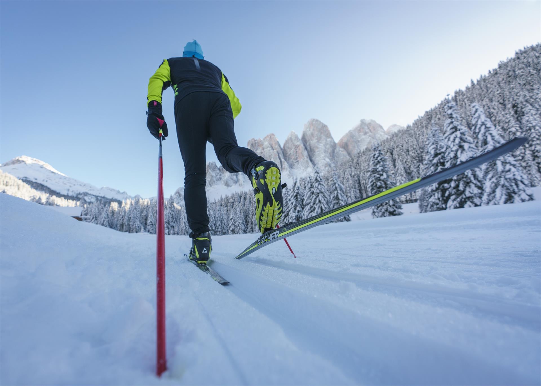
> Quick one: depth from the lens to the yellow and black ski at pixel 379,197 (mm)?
1046mm
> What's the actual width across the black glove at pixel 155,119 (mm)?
97mm
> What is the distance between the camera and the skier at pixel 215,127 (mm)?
1605mm
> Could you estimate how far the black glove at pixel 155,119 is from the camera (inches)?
60.5in
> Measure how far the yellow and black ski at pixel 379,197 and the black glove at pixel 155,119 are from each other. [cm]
127.4cm
